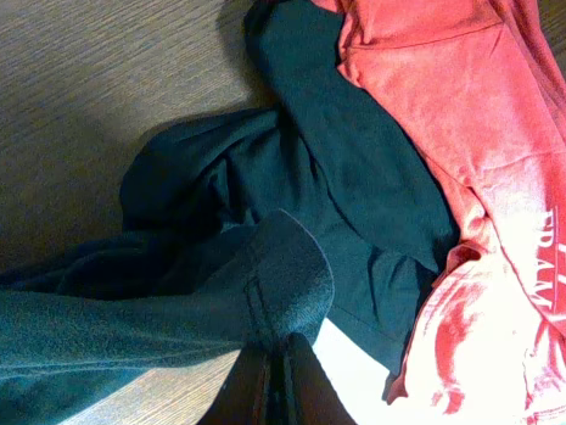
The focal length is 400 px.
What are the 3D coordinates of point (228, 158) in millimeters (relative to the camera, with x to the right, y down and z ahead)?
(-41, -40, 291)

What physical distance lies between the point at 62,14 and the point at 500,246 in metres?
0.40

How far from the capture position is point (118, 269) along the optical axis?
0.28m

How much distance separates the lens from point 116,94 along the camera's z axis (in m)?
0.29

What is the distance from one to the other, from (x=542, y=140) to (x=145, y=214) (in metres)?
0.34

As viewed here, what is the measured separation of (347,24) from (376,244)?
17.9 centimetres

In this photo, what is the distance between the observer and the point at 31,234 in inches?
11.54

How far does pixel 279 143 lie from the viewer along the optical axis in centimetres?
30.4

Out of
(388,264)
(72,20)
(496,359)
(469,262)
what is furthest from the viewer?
(496,359)

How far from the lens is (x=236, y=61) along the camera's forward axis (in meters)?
0.31

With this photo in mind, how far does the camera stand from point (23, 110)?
0.920ft

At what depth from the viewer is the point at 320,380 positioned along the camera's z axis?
69mm

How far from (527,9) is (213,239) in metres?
0.33

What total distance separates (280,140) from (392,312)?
0.633 ft

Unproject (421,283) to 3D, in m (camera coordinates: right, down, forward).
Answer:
(0.130, 0.066, 0.373)

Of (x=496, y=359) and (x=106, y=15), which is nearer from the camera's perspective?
(x=106, y=15)

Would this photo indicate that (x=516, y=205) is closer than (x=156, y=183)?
No

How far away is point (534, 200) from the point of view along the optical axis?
355 mm

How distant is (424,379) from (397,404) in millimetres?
36

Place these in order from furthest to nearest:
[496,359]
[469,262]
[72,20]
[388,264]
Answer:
[496,359]
[388,264]
[469,262]
[72,20]

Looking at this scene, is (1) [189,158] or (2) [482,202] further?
(2) [482,202]

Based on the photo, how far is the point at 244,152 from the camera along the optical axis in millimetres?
294

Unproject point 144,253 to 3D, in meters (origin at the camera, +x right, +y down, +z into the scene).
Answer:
(-0.101, 0.030, 0.286)
